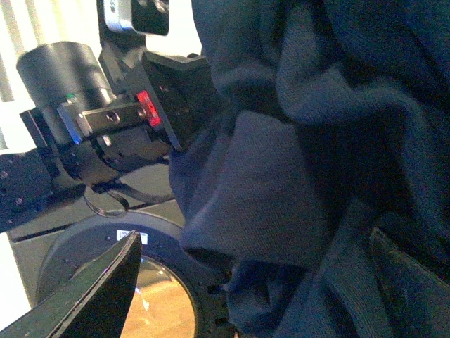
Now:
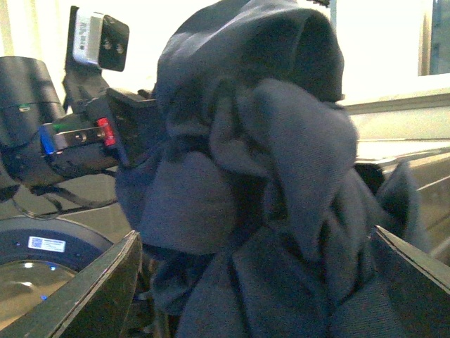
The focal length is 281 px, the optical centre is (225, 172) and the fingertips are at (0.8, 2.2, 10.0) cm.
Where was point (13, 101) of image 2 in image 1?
[61, 94]
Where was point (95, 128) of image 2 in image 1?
[132, 105]
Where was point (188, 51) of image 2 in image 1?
out of view
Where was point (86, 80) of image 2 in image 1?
[127, 53]
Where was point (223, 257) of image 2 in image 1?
[320, 275]
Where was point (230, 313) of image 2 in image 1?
out of view
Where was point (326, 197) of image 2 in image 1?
out of view
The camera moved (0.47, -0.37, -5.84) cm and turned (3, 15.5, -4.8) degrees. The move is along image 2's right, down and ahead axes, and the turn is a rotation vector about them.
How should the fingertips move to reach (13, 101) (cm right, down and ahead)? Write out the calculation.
In image 1: (61, 94)
Lens distortion: small
Corrected for the turn = (61, 94) rotated by (-3, -15.5, 4.8) degrees = (-50, 74)
Shift in x = -50 - 13 = -63 px
Pixels from centre = -50 - 225 = -275 px
Depth = (focal length × move right - pixels from centre × move ahead) / shift = (281 × 0.47 - (-275) × (-5.84)) / (-63) = (132.07 - 1606) / (-63) = -1473.93 / (-63) = 23.4 cm
Right of the camera ≈ -17.8 cm
Down from the camera ≈ -6.0 cm
Offset = (right, down, depth) - fingertips = (-17.8, -6.0, 23.4) - (0.8, 2.2, 10.0) = (-18.6, -8.2, 13.4) cm
Between the fingers? no
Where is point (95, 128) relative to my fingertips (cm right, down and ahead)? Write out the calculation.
In image 1: (132, 105)
Lens distortion: small
Corrected for the turn = (132, 105) rotated by (-3, -15.5, 4.8) degrees = (45, 100)
Shift in x = 45 - 95 = -50 px
Pixels from centre = 45 - 225 = -180 px
Depth = (focal length × move right - pixels from centre × move ahead) / shift = (281 × 0.47 - (-180) × (-5.84)) / (-50) = (132.07 - 1051.2) / (-50) = -919.13 / (-50) = 18.4 cm
Right of the camera = (x - centre x) × depth / focal length = (95 - 225) × 18.4 / 281 = -8.5 cm
Down from the camera = (y - centre y) × depth / focal length = (128 - 172) × 18.4 / 281 = -2.9 cm
Offset = (right, down, depth) - fingertips = (-8.5, -2.9, 18.4) - (0.8, 2.2, 10.0) = (-9.3, -5.1, 8.4) cm
Between the fingers? no
